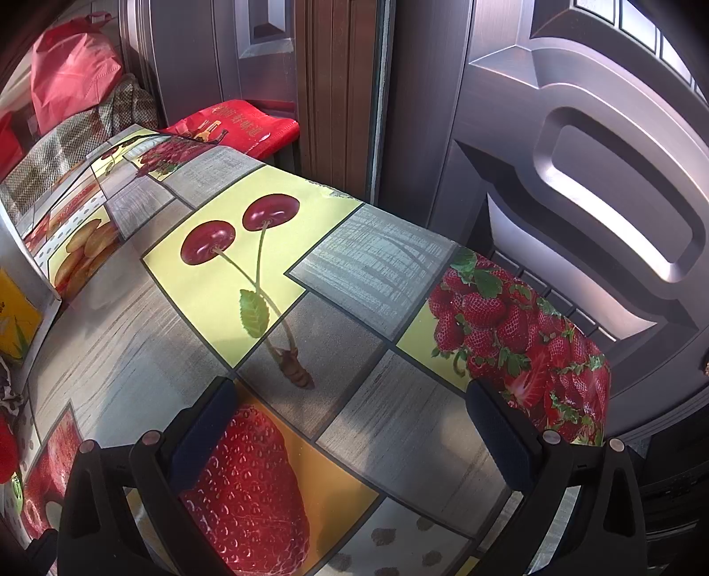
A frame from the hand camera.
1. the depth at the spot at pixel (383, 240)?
I'd say 5.9 inches.
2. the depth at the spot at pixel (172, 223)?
I'd say 6.5 inches.
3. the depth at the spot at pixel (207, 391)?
I'd say 3.4 inches.
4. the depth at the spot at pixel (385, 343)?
I'd say 4.6 inches.
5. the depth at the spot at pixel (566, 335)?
I'd say 4.6 inches.
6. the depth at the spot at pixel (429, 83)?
I'd say 10.2 inches.
